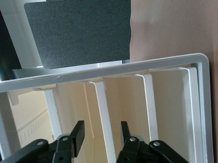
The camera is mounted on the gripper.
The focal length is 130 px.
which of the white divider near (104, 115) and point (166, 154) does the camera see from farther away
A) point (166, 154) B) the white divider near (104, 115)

B

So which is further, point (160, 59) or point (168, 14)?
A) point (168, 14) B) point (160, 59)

A

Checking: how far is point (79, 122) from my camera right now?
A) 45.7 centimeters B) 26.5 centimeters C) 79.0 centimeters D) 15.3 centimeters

D

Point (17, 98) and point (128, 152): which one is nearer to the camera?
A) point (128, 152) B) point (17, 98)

A

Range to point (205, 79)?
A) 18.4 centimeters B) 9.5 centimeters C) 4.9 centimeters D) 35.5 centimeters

A

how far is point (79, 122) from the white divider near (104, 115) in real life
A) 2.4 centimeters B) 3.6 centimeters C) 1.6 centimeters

B

